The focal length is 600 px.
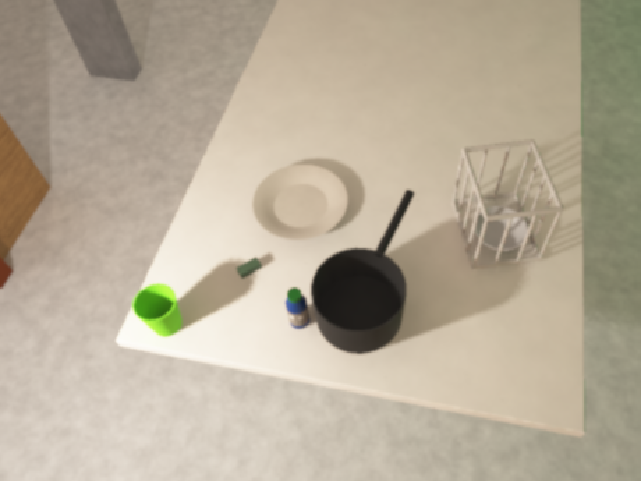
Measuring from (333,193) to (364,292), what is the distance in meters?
0.293

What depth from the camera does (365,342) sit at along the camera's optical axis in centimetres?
123.7

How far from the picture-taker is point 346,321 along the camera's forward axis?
1.328 m

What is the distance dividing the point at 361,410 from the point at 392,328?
3.315 ft

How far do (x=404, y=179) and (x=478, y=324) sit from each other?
44.0 centimetres

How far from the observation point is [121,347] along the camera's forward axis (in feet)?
7.746

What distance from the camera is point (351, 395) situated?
219.1 cm

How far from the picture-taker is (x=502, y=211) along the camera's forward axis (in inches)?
56.67

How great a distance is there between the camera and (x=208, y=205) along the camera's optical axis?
5.049 ft

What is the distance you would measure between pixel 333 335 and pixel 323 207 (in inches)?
15.16

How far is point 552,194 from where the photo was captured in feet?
4.075

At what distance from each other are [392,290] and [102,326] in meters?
1.481

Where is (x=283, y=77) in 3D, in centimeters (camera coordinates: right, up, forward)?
(-11.0, 48.9, 179.4)

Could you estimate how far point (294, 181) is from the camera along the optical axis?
61.28 inches

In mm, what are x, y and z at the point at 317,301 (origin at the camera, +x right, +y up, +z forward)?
(-7, -136, 1334)

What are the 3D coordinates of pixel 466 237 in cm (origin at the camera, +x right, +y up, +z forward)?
(35.1, 0.6, 141.9)

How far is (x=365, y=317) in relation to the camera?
1.331m

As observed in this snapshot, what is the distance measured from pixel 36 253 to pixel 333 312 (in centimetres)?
179.0
